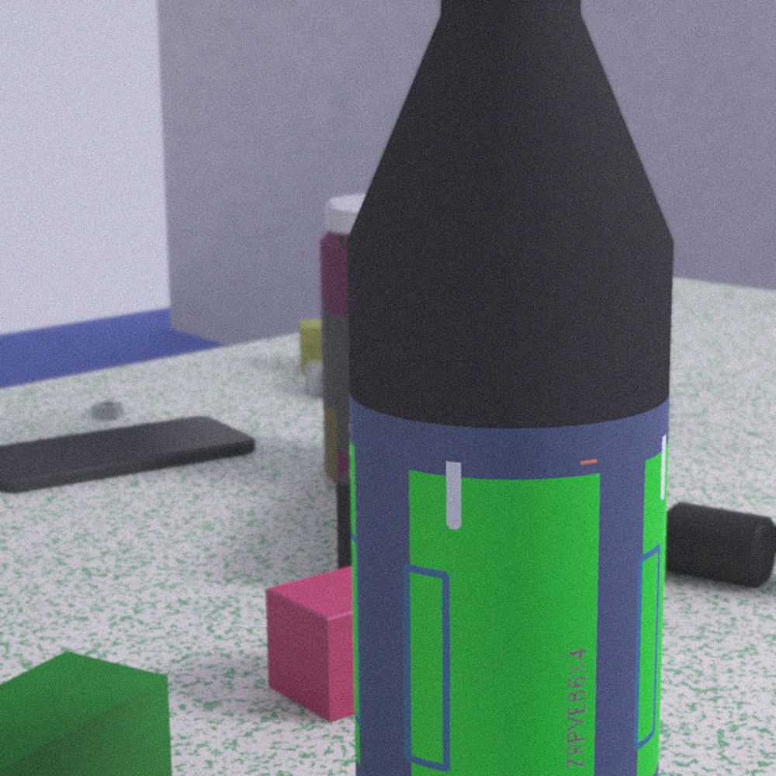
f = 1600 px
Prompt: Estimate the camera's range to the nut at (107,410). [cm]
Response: Depth: 96.7 centimeters.

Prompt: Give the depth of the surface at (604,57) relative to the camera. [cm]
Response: Its depth is about 394.0 centimeters.

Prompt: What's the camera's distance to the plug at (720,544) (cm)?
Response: Close to 67.0 centimeters.

